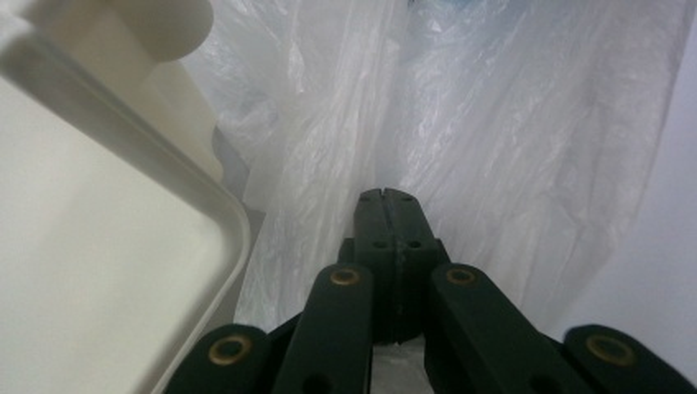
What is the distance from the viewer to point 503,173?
108 millimetres

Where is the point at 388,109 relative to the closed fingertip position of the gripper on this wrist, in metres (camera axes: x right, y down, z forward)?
(0.003, -0.036, 0.001)

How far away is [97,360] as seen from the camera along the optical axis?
4.36 inches

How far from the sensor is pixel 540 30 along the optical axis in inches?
4.74

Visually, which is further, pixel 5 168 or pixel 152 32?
pixel 5 168

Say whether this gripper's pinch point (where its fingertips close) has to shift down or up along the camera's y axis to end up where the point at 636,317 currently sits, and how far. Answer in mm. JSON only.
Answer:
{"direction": "down", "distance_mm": 28}

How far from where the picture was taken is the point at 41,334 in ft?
0.374

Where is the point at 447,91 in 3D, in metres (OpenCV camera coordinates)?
(0.032, -0.035, 0.117)

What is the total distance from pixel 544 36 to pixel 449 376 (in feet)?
0.373

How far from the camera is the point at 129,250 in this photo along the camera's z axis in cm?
12.0

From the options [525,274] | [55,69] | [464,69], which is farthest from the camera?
[464,69]

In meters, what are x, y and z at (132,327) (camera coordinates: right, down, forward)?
(-0.069, 0.042, 0.113)

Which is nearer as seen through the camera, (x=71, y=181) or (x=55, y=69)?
(x=55, y=69)

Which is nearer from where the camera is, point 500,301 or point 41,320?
point 500,301

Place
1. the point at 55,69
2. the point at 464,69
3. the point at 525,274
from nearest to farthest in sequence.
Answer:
1. the point at 55,69
2. the point at 525,274
3. the point at 464,69

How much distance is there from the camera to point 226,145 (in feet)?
0.359

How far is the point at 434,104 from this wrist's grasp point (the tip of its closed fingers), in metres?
0.042

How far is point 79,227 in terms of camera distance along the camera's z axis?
0.123 meters

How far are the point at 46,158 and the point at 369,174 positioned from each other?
0.121 metres

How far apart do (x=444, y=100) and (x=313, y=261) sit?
0.218ft

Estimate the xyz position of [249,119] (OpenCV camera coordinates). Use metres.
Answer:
(-0.032, -0.025, 0.114)

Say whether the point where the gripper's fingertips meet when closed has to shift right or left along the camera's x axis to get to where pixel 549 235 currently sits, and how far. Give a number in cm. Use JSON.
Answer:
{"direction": "right", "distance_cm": 4.7}

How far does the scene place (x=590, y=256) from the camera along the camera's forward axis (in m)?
0.097

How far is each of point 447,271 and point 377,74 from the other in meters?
0.071

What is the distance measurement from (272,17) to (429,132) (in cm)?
6.8

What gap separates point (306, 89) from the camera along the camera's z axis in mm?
116

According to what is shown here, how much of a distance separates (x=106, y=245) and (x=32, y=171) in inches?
1.73
